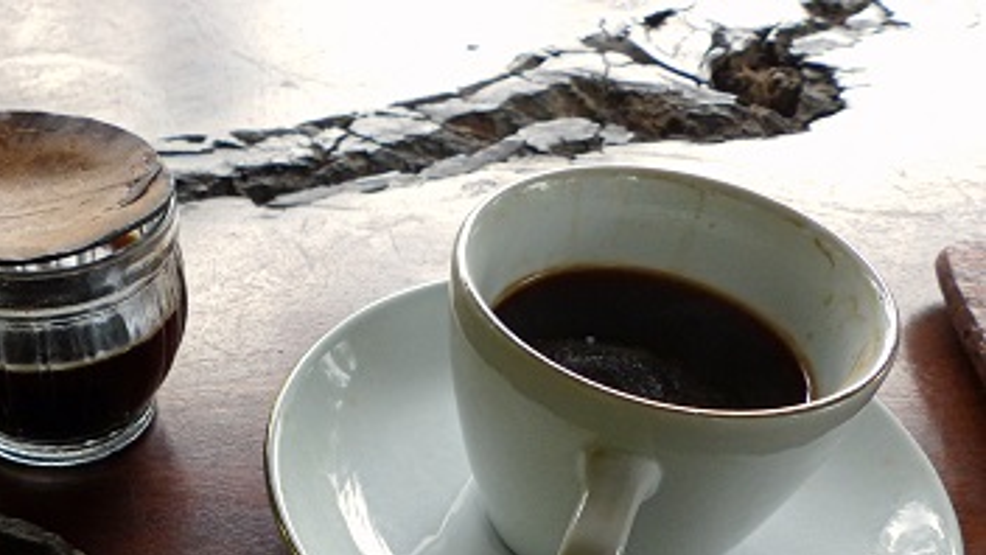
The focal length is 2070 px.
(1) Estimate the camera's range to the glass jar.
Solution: 44.7 centimeters
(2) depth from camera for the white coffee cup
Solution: 40.2 centimeters
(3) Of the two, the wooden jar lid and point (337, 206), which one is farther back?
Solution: point (337, 206)
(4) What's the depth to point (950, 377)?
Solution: 52.4 centimeters
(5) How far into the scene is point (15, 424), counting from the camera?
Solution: 47.8 centimeters
